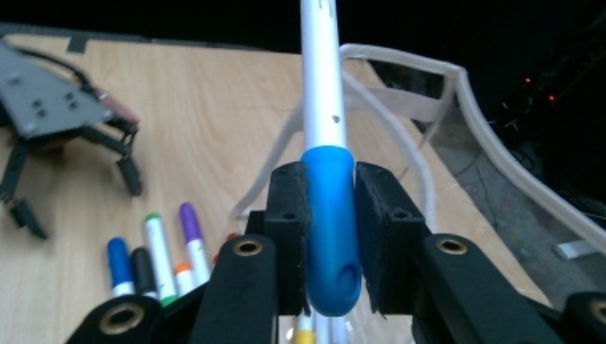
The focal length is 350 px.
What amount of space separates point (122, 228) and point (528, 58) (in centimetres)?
162.3

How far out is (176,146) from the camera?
1.379 feet

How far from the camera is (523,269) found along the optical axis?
1.620 feet

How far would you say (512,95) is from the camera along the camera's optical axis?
1702mm

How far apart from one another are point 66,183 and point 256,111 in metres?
0.255

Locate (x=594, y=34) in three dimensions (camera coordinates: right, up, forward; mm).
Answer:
(1354, 641, 1608)

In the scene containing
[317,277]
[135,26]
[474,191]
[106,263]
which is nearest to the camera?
[317,277]

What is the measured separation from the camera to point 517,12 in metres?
1.333

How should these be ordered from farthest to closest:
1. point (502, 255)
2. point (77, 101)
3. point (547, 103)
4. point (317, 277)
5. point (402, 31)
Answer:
point (547, 103)
point (402, 31)
point (502, 255)
point (77, 101)
point (317, 277)

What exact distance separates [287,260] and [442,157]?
22.77 inches

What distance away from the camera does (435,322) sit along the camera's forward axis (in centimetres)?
6.4

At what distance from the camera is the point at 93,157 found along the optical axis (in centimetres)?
37.5

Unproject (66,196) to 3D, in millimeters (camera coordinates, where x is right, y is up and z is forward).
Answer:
(-233, -24, 338)

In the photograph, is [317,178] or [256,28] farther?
[256,28]

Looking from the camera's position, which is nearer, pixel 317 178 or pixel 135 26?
pixel 317 178

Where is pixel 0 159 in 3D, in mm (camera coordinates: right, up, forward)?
(-302, 13, 342)

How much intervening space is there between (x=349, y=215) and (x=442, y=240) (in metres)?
0.028

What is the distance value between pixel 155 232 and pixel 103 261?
0.163ft

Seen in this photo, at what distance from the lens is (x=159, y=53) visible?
528mm

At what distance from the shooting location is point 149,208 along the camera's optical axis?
1.169 feet

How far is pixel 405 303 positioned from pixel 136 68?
1.717ft

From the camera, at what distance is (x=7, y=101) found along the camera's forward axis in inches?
9.27

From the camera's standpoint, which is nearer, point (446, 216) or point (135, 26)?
point (446, 216)
